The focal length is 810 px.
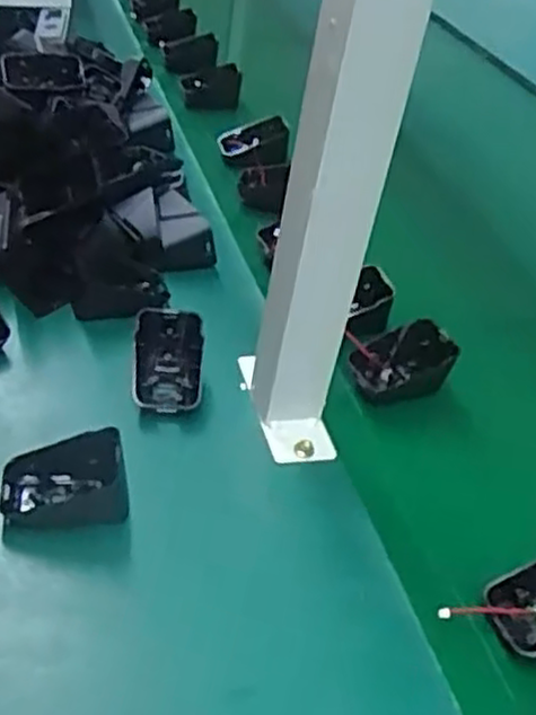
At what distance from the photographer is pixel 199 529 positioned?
47.2 centimetres

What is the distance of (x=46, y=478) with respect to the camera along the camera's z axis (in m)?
0.458

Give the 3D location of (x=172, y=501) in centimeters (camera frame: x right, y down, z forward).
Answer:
(-5.7, 8.6, 48.1)

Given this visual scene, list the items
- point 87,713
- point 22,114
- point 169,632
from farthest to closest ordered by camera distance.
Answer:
point 22,114 → point 169,632 → point 87,713

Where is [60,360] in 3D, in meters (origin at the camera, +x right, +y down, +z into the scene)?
(-0.144, 0.002, 0.553)

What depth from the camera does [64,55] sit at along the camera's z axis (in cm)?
72.2

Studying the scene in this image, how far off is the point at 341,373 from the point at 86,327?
0.187 m

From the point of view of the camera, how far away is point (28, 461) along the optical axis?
0.454 metres

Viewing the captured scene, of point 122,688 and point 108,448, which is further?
point 108,448

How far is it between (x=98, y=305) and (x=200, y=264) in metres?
0.102

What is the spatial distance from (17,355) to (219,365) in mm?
140

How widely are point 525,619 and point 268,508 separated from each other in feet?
0.498

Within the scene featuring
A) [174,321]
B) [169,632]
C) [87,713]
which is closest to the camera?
[87,713]

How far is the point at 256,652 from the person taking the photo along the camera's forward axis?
41.6 centimetres

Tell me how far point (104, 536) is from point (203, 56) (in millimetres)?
651

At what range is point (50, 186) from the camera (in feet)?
2.091

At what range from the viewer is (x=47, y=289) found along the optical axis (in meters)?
0.584

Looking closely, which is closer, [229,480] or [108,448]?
[108,448]

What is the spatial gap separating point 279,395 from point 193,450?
0.216ft

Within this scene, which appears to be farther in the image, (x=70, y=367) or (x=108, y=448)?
(x=70, y=367)

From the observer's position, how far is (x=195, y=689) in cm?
39.6

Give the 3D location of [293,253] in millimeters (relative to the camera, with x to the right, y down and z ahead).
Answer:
(15, -62, 487)

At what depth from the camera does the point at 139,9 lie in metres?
1.044
